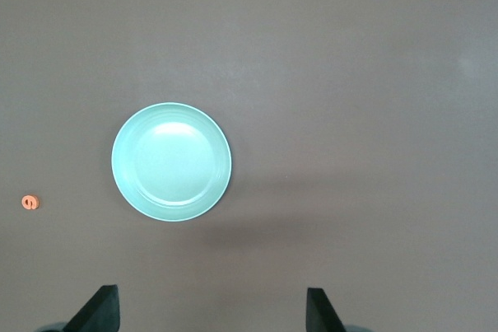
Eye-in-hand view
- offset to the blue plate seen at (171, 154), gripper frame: left: 9.7 cm; up: 5.6 cm; forward: 39.1 cm
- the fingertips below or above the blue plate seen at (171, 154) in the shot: below
